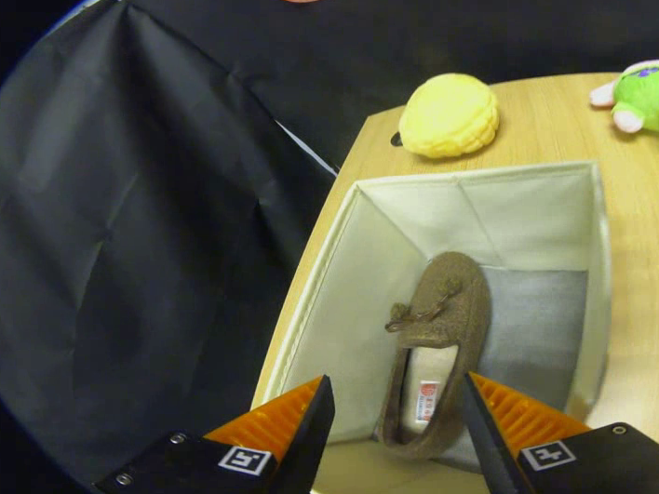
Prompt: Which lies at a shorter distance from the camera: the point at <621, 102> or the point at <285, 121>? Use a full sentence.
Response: Comparing how far the point at <621, 102> and the point at <285, 121> are from the camera, the nearer is the point at <621, 102>.

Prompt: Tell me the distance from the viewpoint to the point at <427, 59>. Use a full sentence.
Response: The camera sees the point at <427, 59> at a depth of 53.4 centimeters.

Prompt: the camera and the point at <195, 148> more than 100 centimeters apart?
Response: No.

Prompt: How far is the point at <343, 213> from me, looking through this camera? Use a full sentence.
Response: The camera is separated from the point at <343, 213> by 23.3 centimeters.

